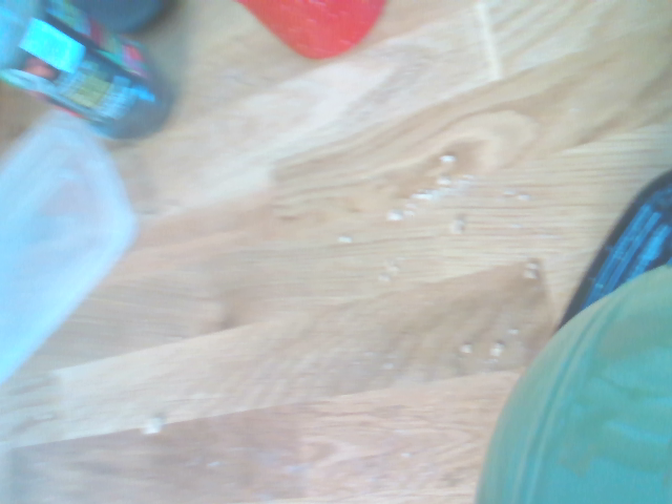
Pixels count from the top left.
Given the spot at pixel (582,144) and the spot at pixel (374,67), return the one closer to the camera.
the spot at pixel (582,144)
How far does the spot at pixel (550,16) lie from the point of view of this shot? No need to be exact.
298 millimetres
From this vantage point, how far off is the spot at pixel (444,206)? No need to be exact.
300 millimetres
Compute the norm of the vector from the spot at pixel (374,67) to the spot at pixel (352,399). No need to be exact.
172 millimetres
